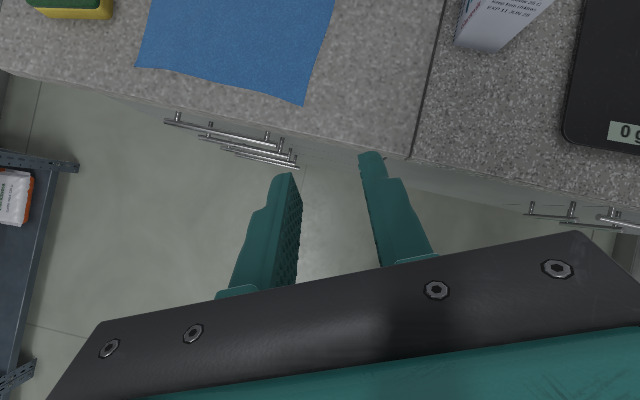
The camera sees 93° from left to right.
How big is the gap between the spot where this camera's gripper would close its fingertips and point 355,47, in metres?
0.327

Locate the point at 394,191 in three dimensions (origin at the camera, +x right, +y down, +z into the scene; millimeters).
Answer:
(27, -3, 109)

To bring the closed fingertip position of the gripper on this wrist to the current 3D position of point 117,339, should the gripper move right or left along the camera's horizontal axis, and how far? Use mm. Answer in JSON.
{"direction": "left", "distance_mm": 50}

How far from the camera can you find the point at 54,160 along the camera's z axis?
1.195m

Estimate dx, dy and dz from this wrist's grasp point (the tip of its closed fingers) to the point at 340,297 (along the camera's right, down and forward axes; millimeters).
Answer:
(0, 30, -90)

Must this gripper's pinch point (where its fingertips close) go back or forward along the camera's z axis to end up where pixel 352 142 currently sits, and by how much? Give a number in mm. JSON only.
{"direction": "forward", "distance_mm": 259}

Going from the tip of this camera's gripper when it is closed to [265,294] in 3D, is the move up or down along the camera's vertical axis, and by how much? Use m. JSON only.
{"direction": "down", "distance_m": 0.031}

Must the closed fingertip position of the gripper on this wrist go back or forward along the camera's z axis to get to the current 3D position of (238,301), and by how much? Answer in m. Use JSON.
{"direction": "back", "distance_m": 0.084}

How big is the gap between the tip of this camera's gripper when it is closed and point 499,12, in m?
0.322

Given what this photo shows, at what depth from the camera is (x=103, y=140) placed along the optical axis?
131.5 centimetres

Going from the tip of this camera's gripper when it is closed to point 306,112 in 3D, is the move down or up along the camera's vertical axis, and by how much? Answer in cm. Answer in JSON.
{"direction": "up", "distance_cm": 10.8}

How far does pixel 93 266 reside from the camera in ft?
4.318

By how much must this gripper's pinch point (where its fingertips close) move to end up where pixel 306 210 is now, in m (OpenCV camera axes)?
(-0.061, 0.054, 1.133)

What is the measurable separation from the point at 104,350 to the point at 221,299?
2.7cm

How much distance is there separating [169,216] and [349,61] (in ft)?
3.781

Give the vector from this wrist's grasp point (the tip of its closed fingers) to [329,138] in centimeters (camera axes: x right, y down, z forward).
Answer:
(0.8, -7.3, 26.1)

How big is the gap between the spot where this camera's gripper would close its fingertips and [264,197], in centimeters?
116.4

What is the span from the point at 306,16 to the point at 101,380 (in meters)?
0.452

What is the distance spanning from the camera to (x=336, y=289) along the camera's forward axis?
0.064 metres

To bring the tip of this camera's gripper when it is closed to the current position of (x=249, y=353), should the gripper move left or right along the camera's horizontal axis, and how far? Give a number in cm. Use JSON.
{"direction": "left", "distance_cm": 1.8}
